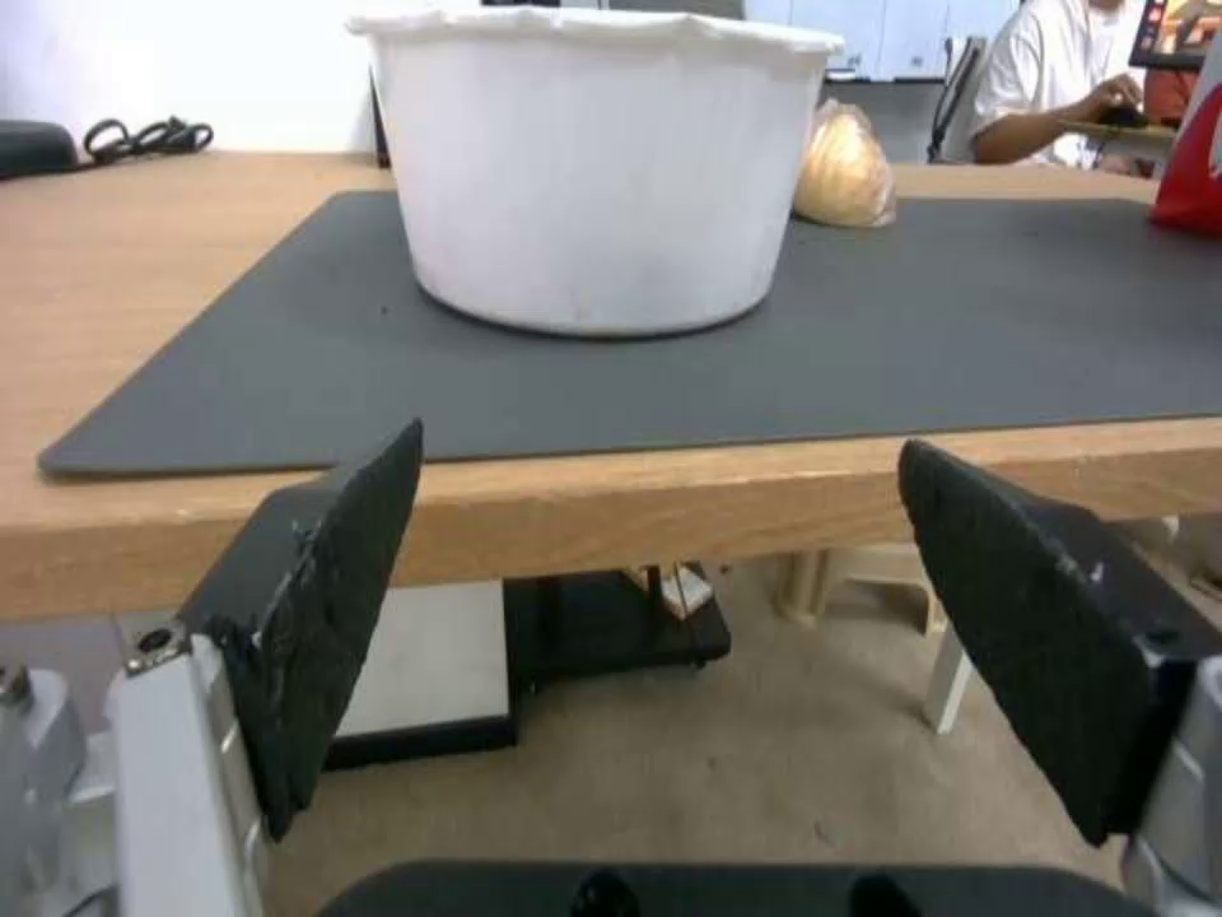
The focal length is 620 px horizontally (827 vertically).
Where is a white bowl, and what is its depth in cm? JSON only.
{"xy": [596, 163], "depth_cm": 24.2}
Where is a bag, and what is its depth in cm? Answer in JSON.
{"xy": [1190, 192], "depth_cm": 53.0}
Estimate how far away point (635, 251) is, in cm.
26.3
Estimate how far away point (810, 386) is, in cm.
26.3
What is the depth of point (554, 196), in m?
0.25
